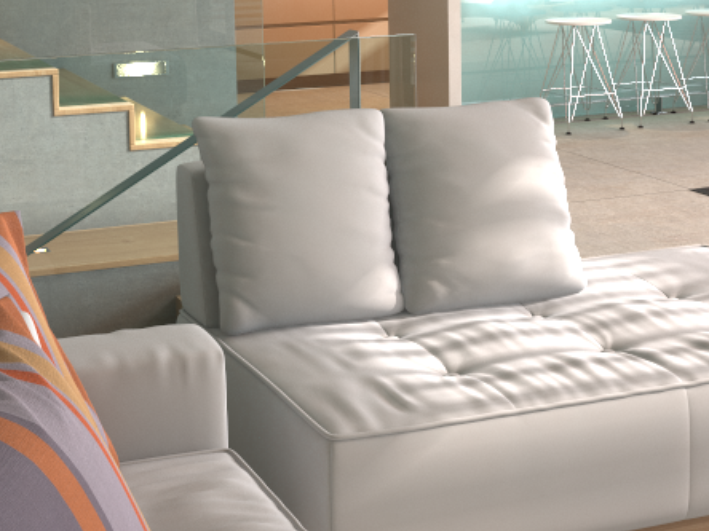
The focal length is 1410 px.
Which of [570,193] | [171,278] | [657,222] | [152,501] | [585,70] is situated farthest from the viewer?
[585,70]

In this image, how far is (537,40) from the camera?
27.7 ft

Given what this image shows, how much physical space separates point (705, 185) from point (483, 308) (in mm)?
3472

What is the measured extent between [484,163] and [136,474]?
1.35 m

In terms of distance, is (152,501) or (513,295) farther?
(513,295)

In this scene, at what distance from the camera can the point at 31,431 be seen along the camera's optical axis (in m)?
1.62

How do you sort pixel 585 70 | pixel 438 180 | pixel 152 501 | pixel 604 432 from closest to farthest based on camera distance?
pixel 152 501 → pixel 604 432 → pixel 438 180 → pixel 585 70

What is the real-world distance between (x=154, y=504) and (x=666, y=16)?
21.5 ft

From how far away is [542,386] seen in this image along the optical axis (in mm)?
2945

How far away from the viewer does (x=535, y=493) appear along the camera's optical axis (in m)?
2.90

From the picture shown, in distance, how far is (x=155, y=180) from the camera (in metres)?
3.89

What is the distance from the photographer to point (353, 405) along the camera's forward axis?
2.83 m

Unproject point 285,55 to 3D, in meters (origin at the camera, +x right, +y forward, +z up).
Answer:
(-0.19, 3.96, 0.59)

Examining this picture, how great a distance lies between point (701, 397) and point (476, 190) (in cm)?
75

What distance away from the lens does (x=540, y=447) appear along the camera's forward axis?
2.88 meters

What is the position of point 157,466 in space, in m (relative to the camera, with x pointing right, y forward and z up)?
(-0.35, 2.56, -0.35)

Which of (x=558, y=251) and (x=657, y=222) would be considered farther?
(x=657, y=222)

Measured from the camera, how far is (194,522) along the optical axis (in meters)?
2.34

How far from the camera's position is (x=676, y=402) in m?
3.00

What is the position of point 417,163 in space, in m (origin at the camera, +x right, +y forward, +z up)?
(0.15, 3.46, 0.25)

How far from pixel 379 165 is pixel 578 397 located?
0.79m

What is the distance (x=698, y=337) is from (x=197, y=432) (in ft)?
3.96

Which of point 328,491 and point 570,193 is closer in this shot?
point 328,491
